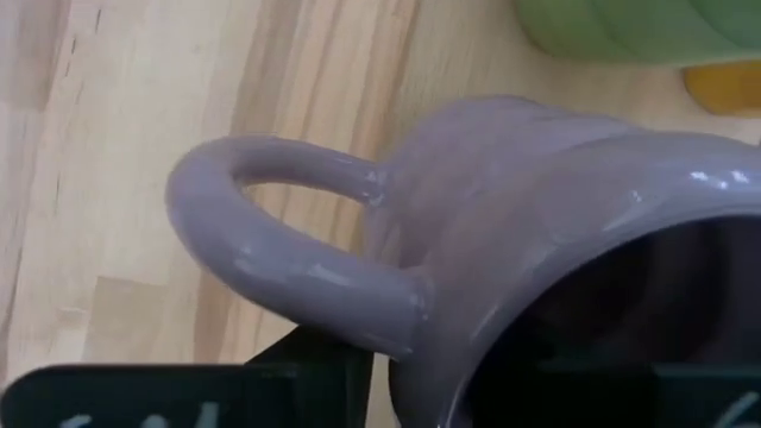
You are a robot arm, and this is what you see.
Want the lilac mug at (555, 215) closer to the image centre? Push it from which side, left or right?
right
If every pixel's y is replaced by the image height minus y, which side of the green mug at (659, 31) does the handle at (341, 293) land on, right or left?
left
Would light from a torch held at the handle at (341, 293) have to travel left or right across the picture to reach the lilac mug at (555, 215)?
right
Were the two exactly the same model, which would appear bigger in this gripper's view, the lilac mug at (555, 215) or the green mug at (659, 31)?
the lilac mug
